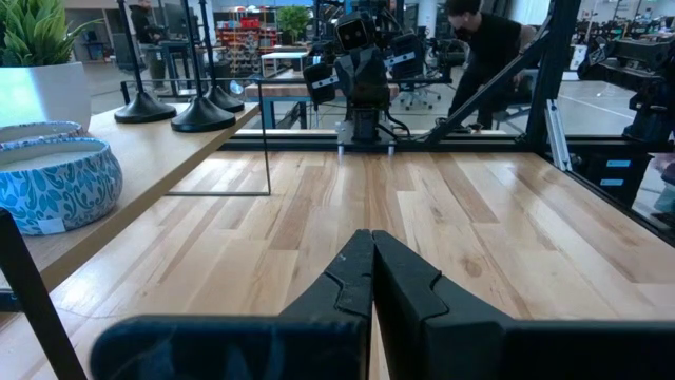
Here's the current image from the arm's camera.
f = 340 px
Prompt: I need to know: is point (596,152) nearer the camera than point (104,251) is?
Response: No.

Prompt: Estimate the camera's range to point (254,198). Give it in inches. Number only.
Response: 21.9

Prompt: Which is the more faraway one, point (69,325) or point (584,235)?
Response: point (584,235)

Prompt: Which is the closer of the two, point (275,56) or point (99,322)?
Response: point (99,322)

